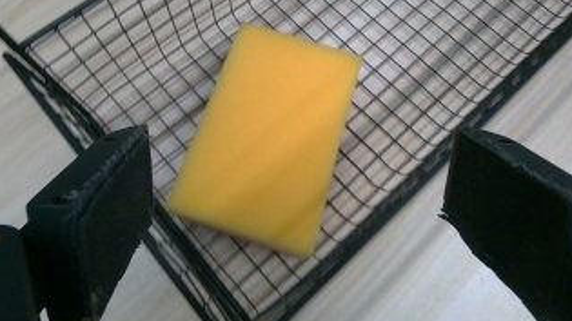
The physical length of the yellow sponge comes to roughly 4.1 inches.
Measured across, the yellow sponge comes to 2.6 inches.
The distance between the lens and the yellow sponge is 7.1 inches.
